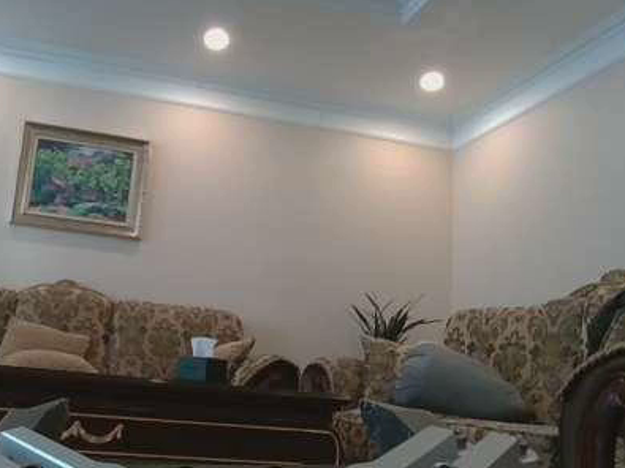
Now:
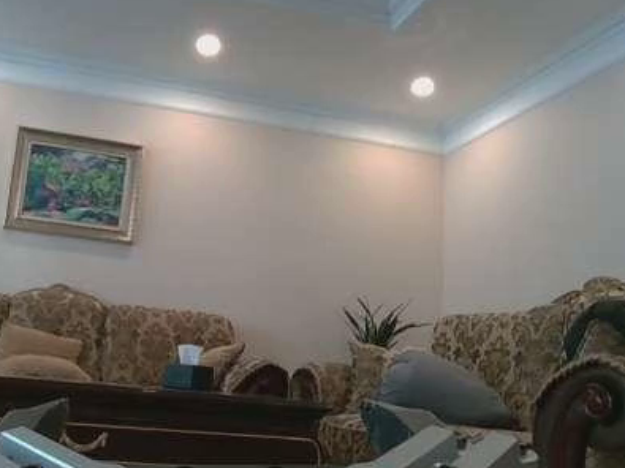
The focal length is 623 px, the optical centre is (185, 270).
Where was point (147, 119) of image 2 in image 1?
[154, 114]
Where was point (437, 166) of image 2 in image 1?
[446, 162]
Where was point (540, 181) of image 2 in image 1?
[551, 175]
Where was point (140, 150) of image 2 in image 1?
[146, 146]
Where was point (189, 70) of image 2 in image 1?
[196, 64]
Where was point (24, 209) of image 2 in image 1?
[30, 204]
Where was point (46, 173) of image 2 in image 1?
[53, 168]
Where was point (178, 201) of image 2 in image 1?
[185, 197]
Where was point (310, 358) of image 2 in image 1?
[322, 353]
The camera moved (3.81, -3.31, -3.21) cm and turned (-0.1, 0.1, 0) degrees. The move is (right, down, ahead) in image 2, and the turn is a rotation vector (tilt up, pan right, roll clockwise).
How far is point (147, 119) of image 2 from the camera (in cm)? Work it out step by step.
Same point in image 1: (154, 114)
Lens distortion: small
Corrected for the turn = (154, 114) rotated by (0.1, -0.1, 0) degrees = (153, 113)
Disparity in x = 153 - 147 = 6 px, too small to triangulate
Depth ≈ 401.5 cm
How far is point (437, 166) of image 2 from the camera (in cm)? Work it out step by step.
Same point in image 1: (446, 162)
Lens distortion: small
Corrected for the turn = (446, 162) rotated by (0.1, -0.1, 0) degrees = (445, 161)
Disparity in x = 445 - 437 = 8 px, too small to triangulate
Depth ≈ 448.2 cm
